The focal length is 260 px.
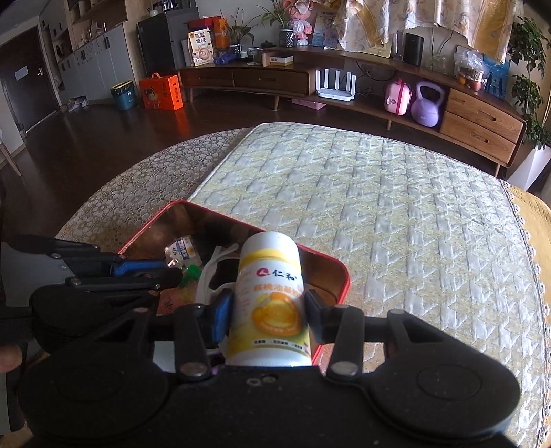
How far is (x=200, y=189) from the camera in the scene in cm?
35.2

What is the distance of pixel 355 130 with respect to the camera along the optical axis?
1440mm

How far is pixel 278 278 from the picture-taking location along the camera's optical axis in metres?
0.133

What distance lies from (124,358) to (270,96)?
82.09 inches

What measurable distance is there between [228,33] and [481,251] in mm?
2240

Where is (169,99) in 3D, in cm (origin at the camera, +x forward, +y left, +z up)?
(183.0, 85.1, 114.5)

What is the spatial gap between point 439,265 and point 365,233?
0.098 metres

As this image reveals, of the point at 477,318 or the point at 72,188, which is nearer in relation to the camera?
the point at 477,318

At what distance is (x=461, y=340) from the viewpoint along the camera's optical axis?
0.185 m

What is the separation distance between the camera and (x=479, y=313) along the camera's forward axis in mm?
200

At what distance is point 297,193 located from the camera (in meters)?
0.335

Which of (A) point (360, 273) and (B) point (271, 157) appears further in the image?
(B) point (271, 157)

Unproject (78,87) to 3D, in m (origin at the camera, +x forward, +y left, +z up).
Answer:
(2.645, 3.013, 2.318)

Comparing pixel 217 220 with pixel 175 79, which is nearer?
pixel 217 220

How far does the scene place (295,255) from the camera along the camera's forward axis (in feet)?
0.507

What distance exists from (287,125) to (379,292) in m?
0.343

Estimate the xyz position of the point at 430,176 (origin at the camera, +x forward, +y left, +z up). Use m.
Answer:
(0.355, -0.264, 0.097)

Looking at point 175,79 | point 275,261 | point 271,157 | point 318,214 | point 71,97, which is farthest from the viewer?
point 71,97

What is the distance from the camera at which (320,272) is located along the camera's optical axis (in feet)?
0.675

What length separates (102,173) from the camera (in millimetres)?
1394

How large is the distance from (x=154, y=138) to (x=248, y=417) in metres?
1.894

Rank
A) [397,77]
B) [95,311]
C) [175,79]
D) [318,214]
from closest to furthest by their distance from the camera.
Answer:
[95,311] → [318,214] → [397,77] → [175,79]

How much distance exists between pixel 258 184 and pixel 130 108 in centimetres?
264.8
